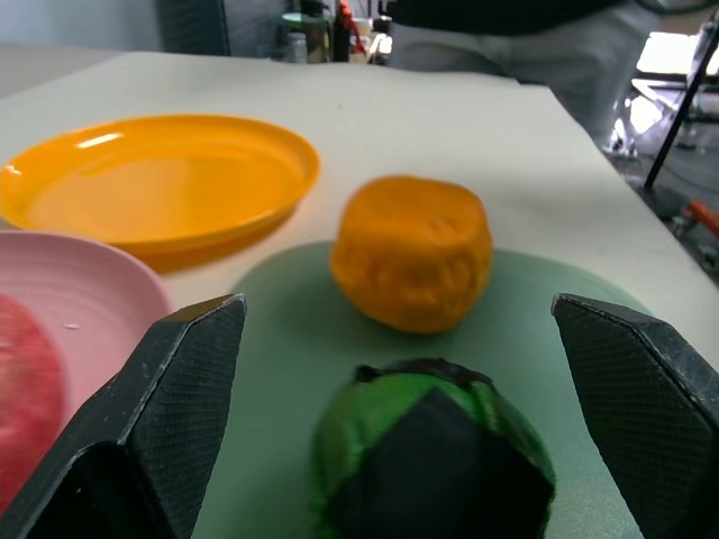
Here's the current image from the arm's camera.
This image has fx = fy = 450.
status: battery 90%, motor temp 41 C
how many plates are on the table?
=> Three plates
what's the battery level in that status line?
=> The battery is at 90%.
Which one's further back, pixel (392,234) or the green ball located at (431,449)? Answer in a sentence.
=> The farther one is pixel (392,234).
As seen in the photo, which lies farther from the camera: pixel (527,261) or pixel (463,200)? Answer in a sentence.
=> Pixel (527,261) is deeper.
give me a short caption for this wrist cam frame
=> Gripper reaching over colorful plates on a table
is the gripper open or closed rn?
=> The gripper is open.
